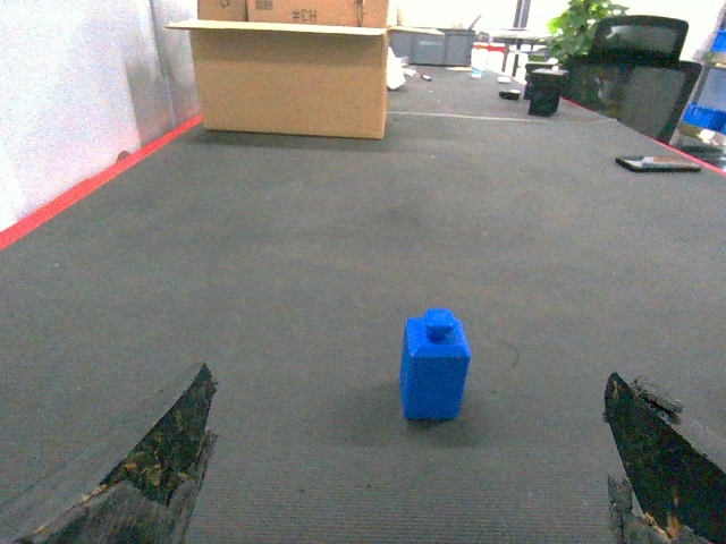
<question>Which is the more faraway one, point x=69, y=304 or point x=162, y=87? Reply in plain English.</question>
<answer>I'd go with point x=162, y=87.</answer>
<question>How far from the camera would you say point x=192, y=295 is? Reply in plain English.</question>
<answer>Roughly 52.2cm from the viewpoint.</answer>
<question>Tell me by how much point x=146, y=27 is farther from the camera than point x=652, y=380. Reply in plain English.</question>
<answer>Around 61.1cm deeper.</answer>
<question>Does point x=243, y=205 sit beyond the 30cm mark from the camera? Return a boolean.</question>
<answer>true</answer>
